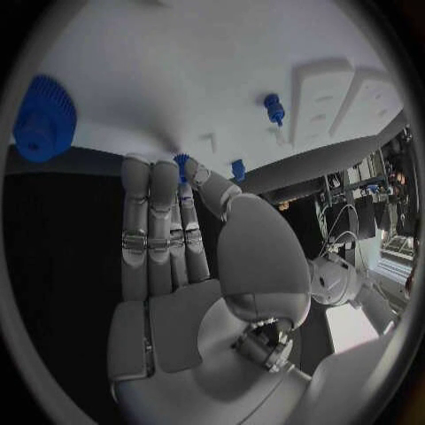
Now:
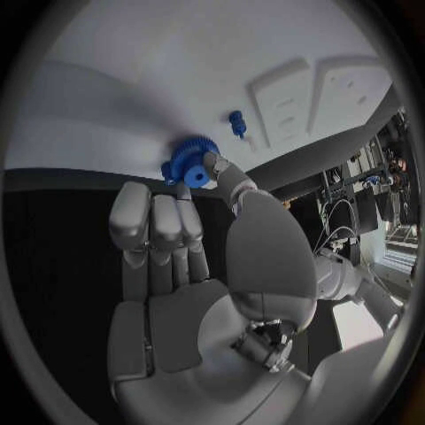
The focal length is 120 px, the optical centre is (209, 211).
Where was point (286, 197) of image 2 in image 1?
[286, 198]
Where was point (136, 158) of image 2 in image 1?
[145, 135]
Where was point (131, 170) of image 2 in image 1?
[136, 151]
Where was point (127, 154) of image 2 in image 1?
[135, 128]
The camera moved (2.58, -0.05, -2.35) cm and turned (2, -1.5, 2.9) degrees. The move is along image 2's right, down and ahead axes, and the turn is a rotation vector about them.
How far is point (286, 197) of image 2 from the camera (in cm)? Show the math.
Match in image 1: (286, 198)
Lens distortion: too large to triangulate
Estimated depth ~ 107.2 cm
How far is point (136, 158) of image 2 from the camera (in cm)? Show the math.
Match in image 1: (145, 135)
Lens distortion: too large to triangulate
Estimated depth ~ 12.0 cm
